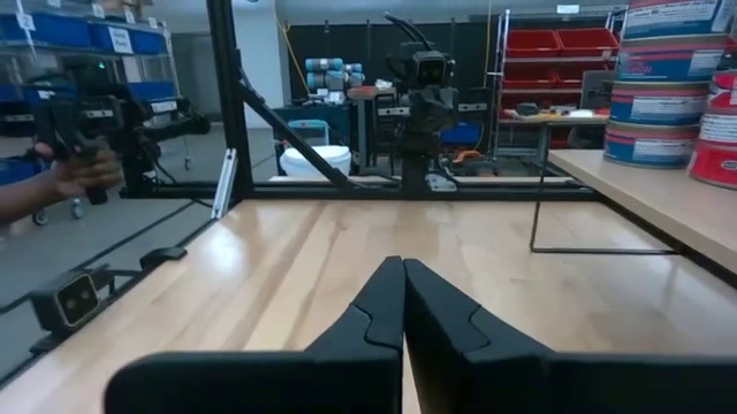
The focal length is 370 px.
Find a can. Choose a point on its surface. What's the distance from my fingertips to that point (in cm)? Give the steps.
Where the fingertips would meet: at (406, 272), depth ~ 10.9 cm
Can: at (640, 145), depth ~ 38.0 cm
Forward = object depth - fingertip depth = 38.0 - 10.9 = 27.1 cm
Right of the fingertips ~ 26.9 cm
Down from the fingertips ~ -8.5 cm
Straight-line distance = sqrt(forward**2 + right**2 + down**2) = sqrt(27.1**2 + 26.9**2 + (-8.5)**2) = 39.1 cm
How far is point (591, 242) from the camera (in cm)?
56.2
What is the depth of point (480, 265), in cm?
50.3
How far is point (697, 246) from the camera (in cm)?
23.2
